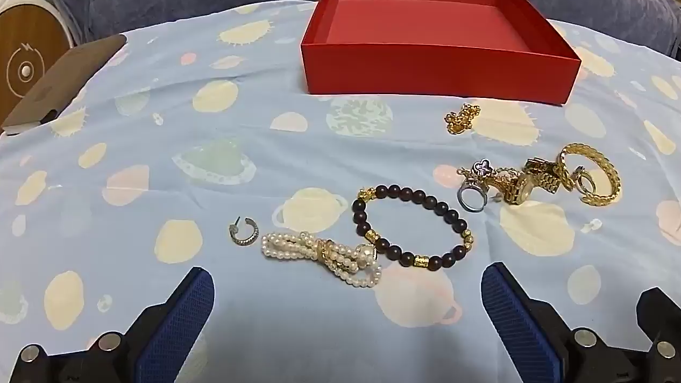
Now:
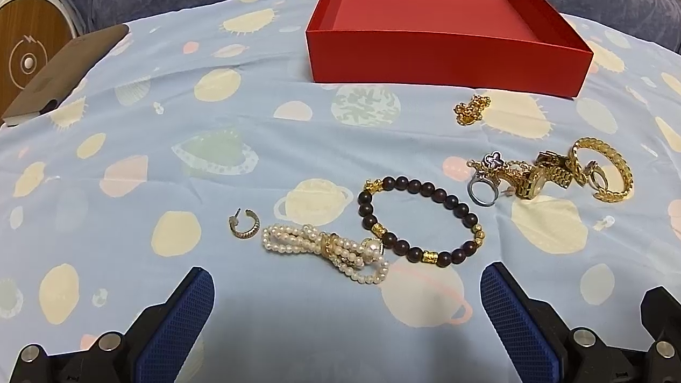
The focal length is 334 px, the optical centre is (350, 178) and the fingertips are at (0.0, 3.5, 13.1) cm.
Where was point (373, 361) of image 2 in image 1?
[368, 358]
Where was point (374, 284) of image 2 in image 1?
[368, 288]
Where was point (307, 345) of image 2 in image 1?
[305, 344]
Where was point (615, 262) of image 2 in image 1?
[601, 263]
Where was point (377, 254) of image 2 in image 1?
[370, 259]
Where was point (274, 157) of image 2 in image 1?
[272, 167]
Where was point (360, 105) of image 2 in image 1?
[354, 115]
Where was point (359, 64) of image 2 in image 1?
[352, 76]
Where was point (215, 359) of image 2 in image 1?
[216, 359]
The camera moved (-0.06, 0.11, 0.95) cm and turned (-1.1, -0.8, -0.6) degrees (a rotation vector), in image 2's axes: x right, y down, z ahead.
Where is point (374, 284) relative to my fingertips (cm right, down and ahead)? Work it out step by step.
Same point in image 1: (368, 288)
Lens distortion: small
Corrected for the turn = (368, 288) rotated by (1.1, 0.8, 0.6) degrees = (371, 281)
Shift in x = 371 − 374 = -3 px, too small to triangulate
Depth by eye ≈ 16.2 cm
Right of the camera ≈ 1.2 cm
Down from the camera ≈ 5.4 cm
From the fingertips = (right, down, depth) − fingertips = (1.2, 5.4, 16.2) − (0.0, 3.5, 13.1) = (1.2, 1.9, 3.1) cm
If I closed now, would that point be between the fingertips? no
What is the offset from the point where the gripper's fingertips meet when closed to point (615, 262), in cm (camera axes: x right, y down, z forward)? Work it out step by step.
Same point in image 1: (601, 263)
Lens distortion: too large to triangulate
Depth by eye ≈ 15.3 cm
Right of the camera ≈ 16.4 cm
Down from the camera ≈ 5.2 cm
From the fingertips = (right, down, depth) − fingertips = (16.4, 5.2, 15.3) − (0.0, 3.5, 13.1) = (16.4, 1.7, 2.2) cm
If I closed now, would that point be between the fingertips? no
